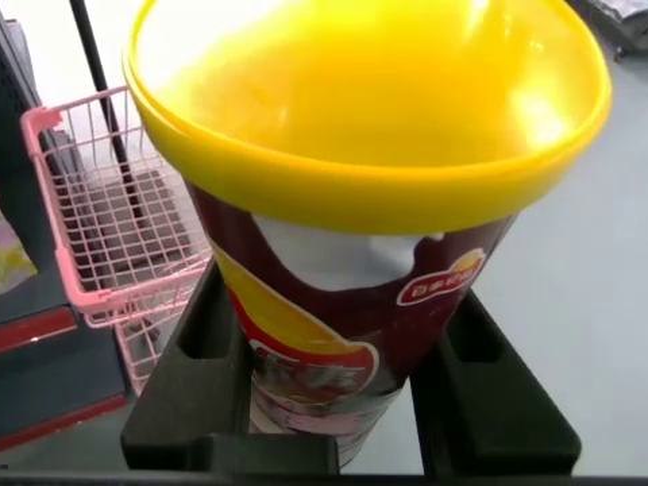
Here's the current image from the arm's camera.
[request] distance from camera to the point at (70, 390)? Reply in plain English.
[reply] About 0.969 metres.
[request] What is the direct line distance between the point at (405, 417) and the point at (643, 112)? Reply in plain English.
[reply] Roughly 1.854 metres in a straight line.
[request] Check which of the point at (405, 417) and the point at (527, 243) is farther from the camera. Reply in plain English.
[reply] The more distant is the point at (527, 243).
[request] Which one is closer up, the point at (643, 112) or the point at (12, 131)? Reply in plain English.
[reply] Should be the point at (12, 131).
